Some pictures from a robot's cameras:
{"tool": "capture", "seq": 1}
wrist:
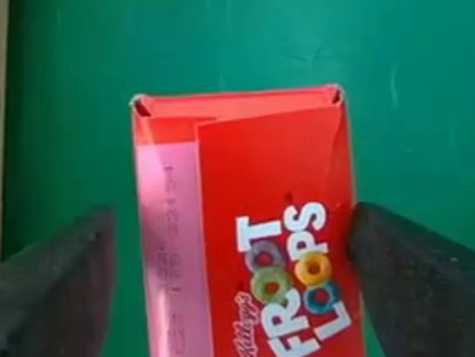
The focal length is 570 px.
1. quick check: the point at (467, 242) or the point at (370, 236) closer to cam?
the point at (370, 236)
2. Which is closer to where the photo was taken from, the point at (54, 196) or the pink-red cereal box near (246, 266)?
the pink-red cereal box near (246, 266)
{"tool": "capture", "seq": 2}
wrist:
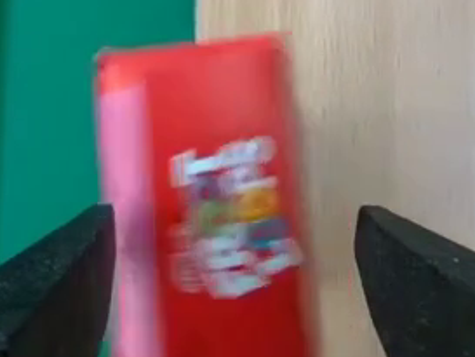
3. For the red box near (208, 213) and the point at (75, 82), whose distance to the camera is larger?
the point at (75, 82)
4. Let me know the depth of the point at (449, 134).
22.3 cm
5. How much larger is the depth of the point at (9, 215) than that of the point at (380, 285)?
19.1 cm
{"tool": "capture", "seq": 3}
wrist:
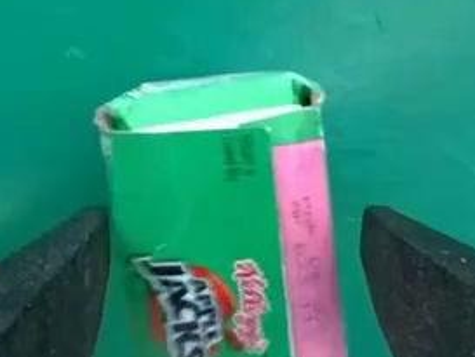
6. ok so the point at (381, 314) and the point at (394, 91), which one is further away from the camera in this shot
the point at (394, 91)
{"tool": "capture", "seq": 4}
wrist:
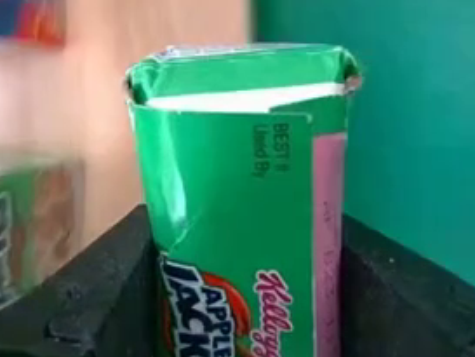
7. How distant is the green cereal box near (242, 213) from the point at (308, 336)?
2.1 cm
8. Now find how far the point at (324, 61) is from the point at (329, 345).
4.2 cm
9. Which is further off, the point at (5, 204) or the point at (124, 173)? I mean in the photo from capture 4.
the point at (124, 173)
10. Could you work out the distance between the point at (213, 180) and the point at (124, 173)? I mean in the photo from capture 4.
20.1 cm
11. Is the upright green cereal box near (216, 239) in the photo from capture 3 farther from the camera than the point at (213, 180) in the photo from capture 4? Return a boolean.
true
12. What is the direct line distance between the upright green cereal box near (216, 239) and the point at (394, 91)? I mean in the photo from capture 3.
15.1 cm
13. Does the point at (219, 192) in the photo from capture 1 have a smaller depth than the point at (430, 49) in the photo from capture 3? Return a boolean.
true
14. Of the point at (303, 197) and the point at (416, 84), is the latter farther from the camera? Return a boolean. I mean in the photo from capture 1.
true
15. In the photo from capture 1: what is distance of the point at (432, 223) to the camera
22.6 cm
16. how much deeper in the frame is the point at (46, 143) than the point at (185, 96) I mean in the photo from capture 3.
11.3 cm
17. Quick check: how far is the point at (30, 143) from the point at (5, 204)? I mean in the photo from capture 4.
7.3 cm
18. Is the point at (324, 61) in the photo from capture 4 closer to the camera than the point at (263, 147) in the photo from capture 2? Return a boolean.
true
